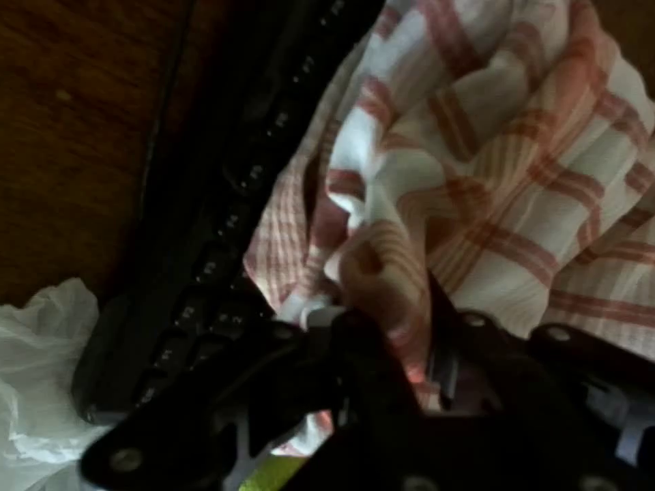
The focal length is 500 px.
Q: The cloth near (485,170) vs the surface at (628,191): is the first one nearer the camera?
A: Yes.
